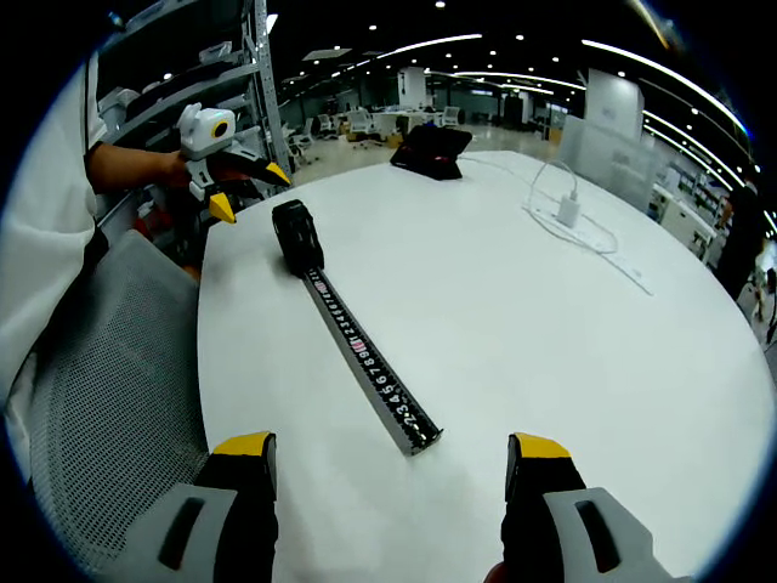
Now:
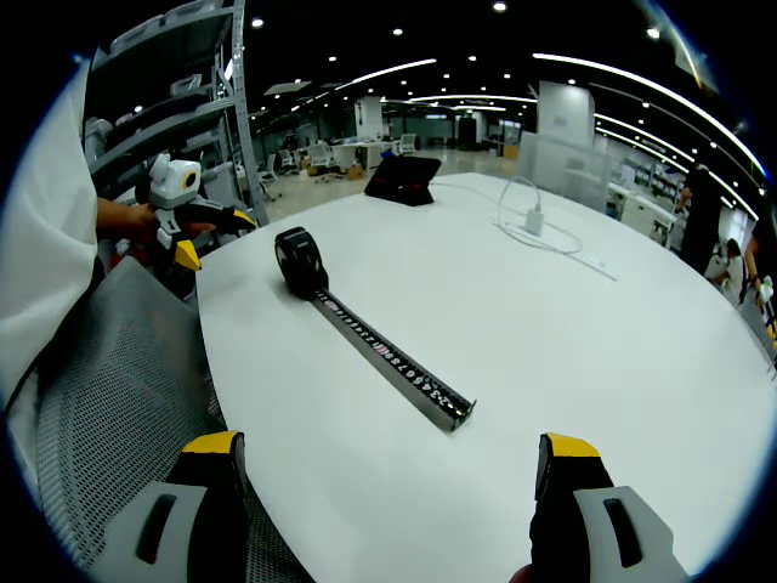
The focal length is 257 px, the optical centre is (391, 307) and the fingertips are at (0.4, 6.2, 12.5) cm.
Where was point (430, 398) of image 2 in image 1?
[394, 414]
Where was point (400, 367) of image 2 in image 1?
[372, 370]
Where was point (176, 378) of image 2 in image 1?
[169, 352]
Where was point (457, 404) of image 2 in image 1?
[423, 427]
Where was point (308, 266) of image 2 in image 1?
[300, 243]
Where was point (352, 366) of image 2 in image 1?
[326, 359]
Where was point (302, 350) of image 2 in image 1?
[283, 334]
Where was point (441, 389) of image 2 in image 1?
[410, 404]
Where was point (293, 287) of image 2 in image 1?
[288, 263]
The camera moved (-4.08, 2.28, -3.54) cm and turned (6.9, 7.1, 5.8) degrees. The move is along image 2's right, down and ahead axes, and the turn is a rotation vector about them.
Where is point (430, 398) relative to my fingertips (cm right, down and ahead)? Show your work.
Match in image 1: (394, 414)
Lens distortion: small
Corrected for the turn = (394, 414) rotated by (-6.9, -7.1, -5.8) degrees = (374, 454)
Parallax in x = 374 - 430 = -56 px
Pixels from centre = 374 - 391 = -17 px
Depth = (focal length * move right - pixels from centre * move ahead) / parallax = (257 * (-4.08) - (-17) * (-3.54)) / (-56) = (-1048.56 - 60.18) / (-56) = -1108.74 / (-56) = 19.8 cm
Right of the camera ~ 3.1 cm
Down from the camera ~ 7.4 cm
Offset = (right, down, depth) - fingertips = (3.1, 7.4, 19.8) - (0.4, 6.2, 12.5) = (2.7, 1.2, 7.3) cm
Between the fingers? no
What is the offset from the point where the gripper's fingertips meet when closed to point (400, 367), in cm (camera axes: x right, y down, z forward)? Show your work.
Match in image 1: (372, 370)
Lens distortion: small
Corrected for the turn = (372, 370) rotated by (-6.9, -7.1, -5.8) degrees = (347, 409)
Parallax in x = 347 - 400 = -53 px
Pixels from centre = 347 - 391 = -44 px
Depth = (focal length * move right - pixels from centre * move ahead) / parallax = (257 * (-4.08) - (-44) * (-3.54)) / (-53) = (-1048.56 - 155.76) / (-53) = -1204.32 / (-53) = 22.7 cm
Right of the camera = (x - centre x) * depth / focal length = (400 - 391) * 22.7 / 257 = 0.8 cm
Down from the camera = (y - centre y) * depth / focal length = (367 - 307) * 22.7 / 257 = 5.3 cm
Offset = (right, down, depth) - fingertips = (0.8, 5.3, 22.7) - (0.4, 6.2, 12.5) = (0.4, -0.9, 10.2) cm
Between the fingers? no
